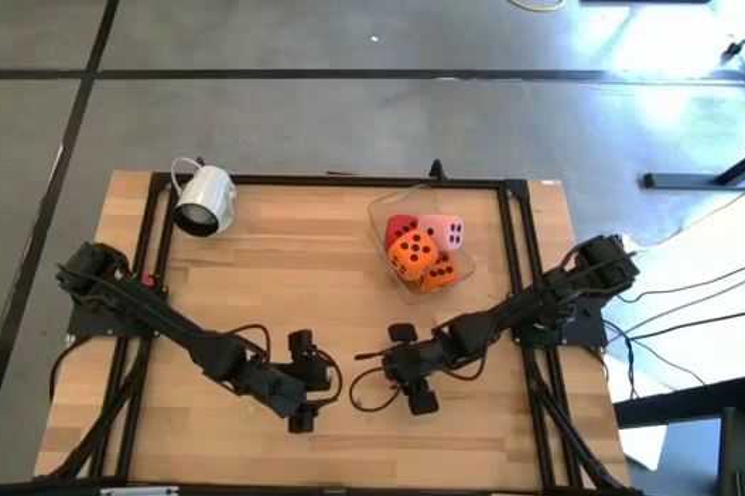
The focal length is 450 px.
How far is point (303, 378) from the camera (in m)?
0.76
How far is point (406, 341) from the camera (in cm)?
95.4
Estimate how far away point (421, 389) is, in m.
0.91
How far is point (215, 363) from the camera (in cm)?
70.1
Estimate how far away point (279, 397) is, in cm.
67.9
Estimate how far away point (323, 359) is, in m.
0.85
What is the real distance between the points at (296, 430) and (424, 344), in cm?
27.4
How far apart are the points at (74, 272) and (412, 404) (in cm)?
64.3
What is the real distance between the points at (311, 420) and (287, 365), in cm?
10.3
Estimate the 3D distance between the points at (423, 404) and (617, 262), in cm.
42.9
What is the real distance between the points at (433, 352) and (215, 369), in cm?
37.3
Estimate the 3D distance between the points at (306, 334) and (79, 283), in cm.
37.8
